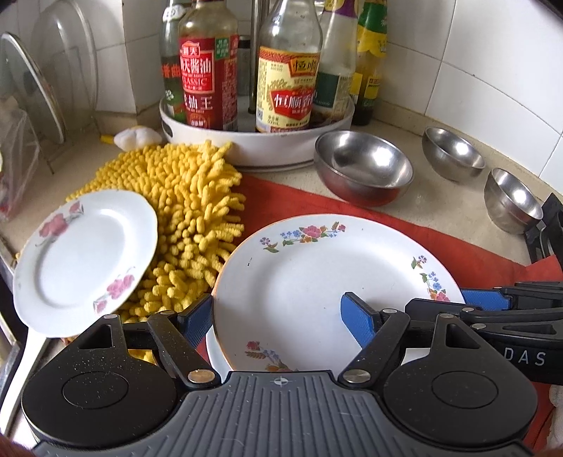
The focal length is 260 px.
Input: How far is pixel (126,45) from where the picture was taken? I need it in m. Just the number.
Output: 0.252
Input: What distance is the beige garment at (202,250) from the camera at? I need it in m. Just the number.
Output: not in this picture
Input: What's the distance from my viewpoint to pixel (235,39)? I need it in m. Just the number.
Output: 0.206
Input: Where in the image can you see the yellow chenille mat?
Output: (183,210)
Input: At which pixel can you see a large white floral plate, and how far away, in m?
Output: (306,281), 0.170 m
Input: What's the camera's distance to the white round tray at (260,144)? I need it in m. Just the number.
Output: 0.272
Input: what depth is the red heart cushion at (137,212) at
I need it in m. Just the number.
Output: can't see any red heart cushion
